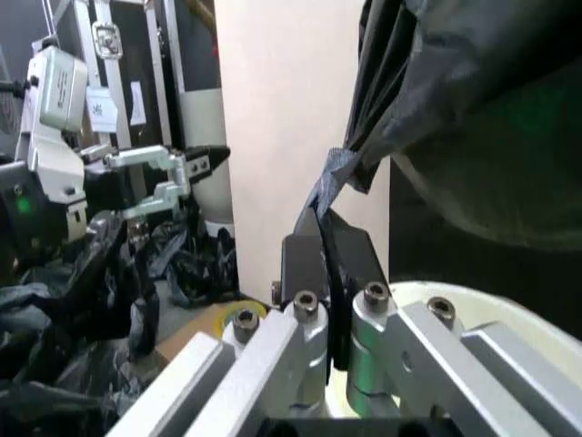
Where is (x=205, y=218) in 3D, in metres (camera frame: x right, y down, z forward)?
(-0.336, 0.000, 1.220)

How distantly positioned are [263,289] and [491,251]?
54.0cm

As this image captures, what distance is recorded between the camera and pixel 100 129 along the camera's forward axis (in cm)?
93.7

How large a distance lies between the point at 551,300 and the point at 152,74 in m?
1.14

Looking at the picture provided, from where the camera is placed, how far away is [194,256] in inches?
38.94

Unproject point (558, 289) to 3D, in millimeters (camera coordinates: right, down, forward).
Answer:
(355, 69, 380)

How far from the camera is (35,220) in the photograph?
0.21 meters

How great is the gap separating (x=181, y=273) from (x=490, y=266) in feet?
2.77

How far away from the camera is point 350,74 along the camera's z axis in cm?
53.5

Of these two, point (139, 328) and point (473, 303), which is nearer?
point (473, 303)

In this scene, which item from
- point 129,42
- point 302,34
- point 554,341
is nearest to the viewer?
point 554,341

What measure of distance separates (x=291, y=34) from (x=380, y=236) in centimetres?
34.9

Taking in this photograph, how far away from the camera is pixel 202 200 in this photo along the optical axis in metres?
1.20

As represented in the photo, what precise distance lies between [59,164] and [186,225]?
96.7cm

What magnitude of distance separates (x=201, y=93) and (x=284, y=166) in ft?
1.80

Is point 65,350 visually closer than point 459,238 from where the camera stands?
No

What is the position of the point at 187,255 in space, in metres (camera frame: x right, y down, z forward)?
(-0.332, 0.091, 0.984)

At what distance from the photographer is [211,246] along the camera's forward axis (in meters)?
1.13

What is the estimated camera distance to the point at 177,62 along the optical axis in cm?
130.7

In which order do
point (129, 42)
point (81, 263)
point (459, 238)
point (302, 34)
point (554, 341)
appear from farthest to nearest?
point (129, 42), point (81, 263), point (302, 34), point (459, 238), point (554, 341)

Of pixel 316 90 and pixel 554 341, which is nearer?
pixel 554 341

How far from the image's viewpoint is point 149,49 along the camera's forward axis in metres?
1.01

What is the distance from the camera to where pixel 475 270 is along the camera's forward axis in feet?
1.48
